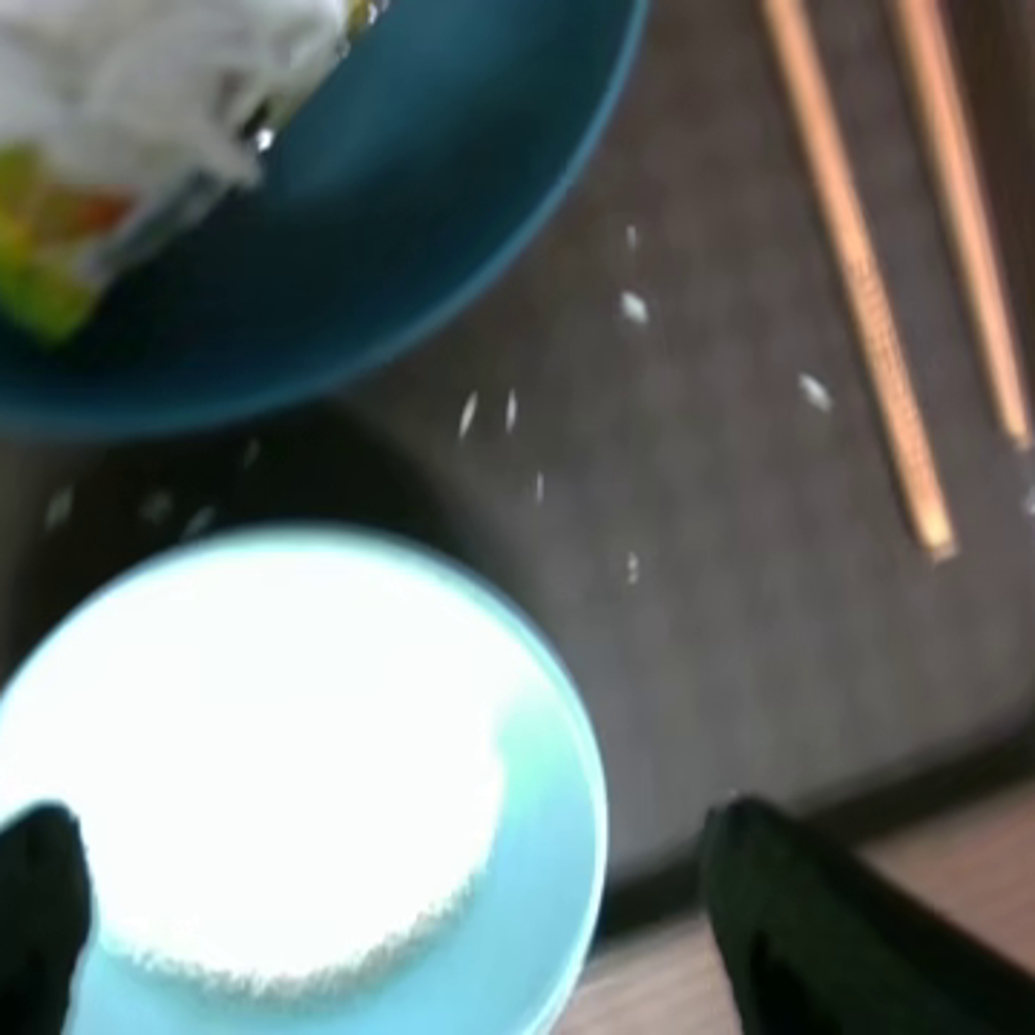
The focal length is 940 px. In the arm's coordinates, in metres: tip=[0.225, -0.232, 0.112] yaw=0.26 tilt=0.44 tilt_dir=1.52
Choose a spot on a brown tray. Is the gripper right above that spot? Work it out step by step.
Brown tray: pixel (846, 677)
Going straight down, the gripper lands at: (312, 652)
Offset right in the image ≈ 0.134 m
Offset up in the image ≈ -0.011 m
Image right, in the arm's axes = (cos(yaw), sin(yaw)) = (cos(0.26), sin(0.26)) = (0.966, 0.257)
Image up, in the arm's axes = (-sin(yaw), cos(yaw)) = (-0.257, 0.966)
Move = offset right × image right + offset up × image up = 0.134 × (0.966, 0.257) + (-0.011) × (-0.257, 0.966) = (0.132, 0.024) m
Target = tip + move = (0.225, -0.232) + (0.132, 0.024) = (0.357, -0.208) m
Distance to move = √(0.132² + 0.024²) = 0.134 m
Lined up (within 0.02 m)? 0.134 ≥ 0.02, so no
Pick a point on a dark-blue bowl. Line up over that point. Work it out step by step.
Dark-blue bowl: pixel (424, 162)
Going straight down, the gripper lands at: (312, 652)
Offset right in the image ≈ 0.022 m
Offset up in the image ≈ 0.104 m
Image right, in the arm's axes = (cos(yaw), sin(yaw)) = (cos(0.26), sin(0.26)) = (0.966, 0.257)
Image up, in the arm's axes = (-sin(yaw), cos(yaw)) = (-0.257, 0.966)
Move = offset right × image right + offset up × image up = 0.022 × (0.966, 0.257) + 0.104 × (-0.257, 0.966) = (-0.005, 0.106) m
Target = tip + move = (0.225, -0.232) + (-0.005, 0.106) = (0.220, -0.126) m
Distance to move = √((-0.005)² + 0.106²) = 0.106 m
Lined up before the move (within 0.02 m)? 0.106 ≥ 0.02, so no
